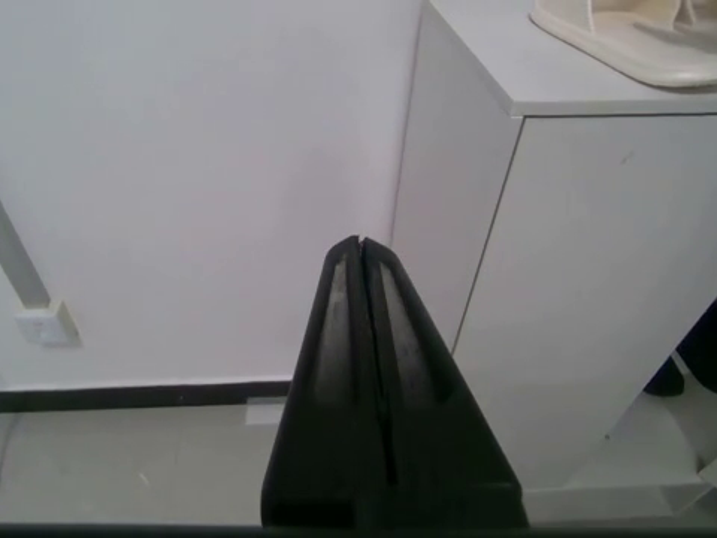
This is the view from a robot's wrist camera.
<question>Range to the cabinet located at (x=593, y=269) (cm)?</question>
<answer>48.8 centimetres.</answer>
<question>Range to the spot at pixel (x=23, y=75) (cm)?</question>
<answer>58.3 centimetres.</answer>
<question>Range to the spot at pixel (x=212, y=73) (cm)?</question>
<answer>61.8 centimetres.</answer>
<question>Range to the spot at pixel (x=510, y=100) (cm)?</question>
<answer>36.2 centimetres.</answer>
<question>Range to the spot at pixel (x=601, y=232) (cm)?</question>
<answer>45.5 centimetres.</answer>
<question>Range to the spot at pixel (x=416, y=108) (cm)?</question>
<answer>63.4 centimetres.</answer>
